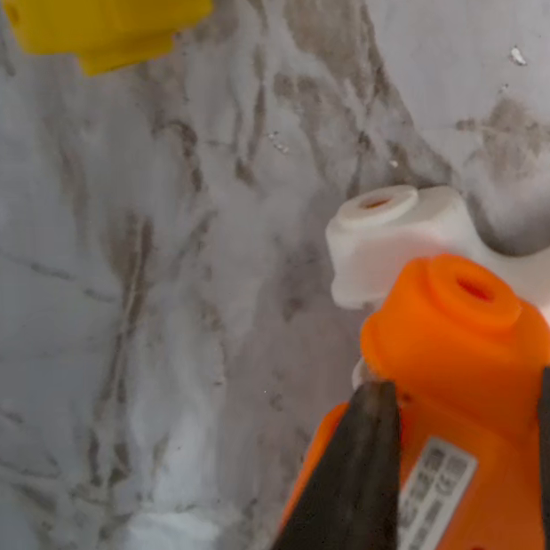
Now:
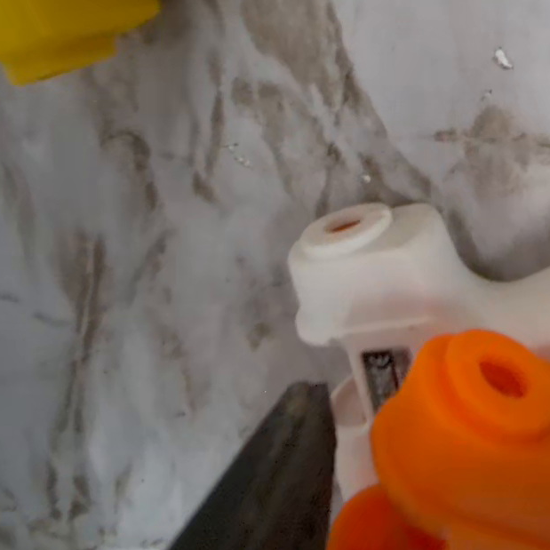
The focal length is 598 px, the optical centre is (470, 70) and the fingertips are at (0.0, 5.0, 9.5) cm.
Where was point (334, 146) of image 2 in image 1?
[365, 134]
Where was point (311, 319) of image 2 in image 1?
[345, 285]
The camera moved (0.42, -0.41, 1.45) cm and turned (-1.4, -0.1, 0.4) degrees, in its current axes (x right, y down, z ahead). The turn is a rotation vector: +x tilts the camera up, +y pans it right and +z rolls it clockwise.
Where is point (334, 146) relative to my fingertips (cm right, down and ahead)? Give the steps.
In image 1: (365, 134)
Lens distortion: small
Without the rotation = (365, 134) rotated by (1.4, 0.1, -0.4) degrees = (367, 120)
Shift in x = 367 - 334 = 33 px
Pixels from centre = 367 - 470 = -103 px
Depth = (focal length × move right - pixels from centre × move ahead) / shift = (598 × 0.42 - (-103) × 1.45) / 33 = (251.16 - (-149.35)) / 33 = 400.51 / 33 = 12.1 cm
Right of the camera = (x - centre x) × depth / focal length = (334 - 470) × 12.1 / 598 = -2.8 cm
Down from the camera = (y - centre y) × depth / focal length = (146 - 70) × 12.1 / 598 = 1.5 cm
Offset = (right, down, depth) - fingertips = (-2.8, 1.5, 12.1) - (0.0, 5.0, 9.5) = (-2.8, -3.5, 2.6) cm
Is that point where the fingertips would close? no
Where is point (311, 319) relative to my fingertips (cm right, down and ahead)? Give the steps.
In image 1: (345, 285)
Lens distortion: small
Without the rotation = (345, 285) rotated by (1.4, 0.1, -0.4) degrees = (349, 269)
Shift in y = 269 - 319 = -50 px
Pixels from centre = 269 - 70 = 199 px
Depth = (focal length × move down - pixels from centre × move ahead) / shift = (598 × (-0.41) - 199 × 1.45) / (-50) = (-245.18 - 288.55) / (-50) = -533.73 / (-50) = 10.7 cm
Right of the camera ≈ -2.8 cm
Down from the camera ≈ 4.2 cm
Offset = (right, down, depth) - fingertips = (-2.8, 4.2, 10.7) - (0.0, 5.0, 9.5) = (-2.8, -0.8, 1.2) cm
Is that point where the fingertips would close? maybe
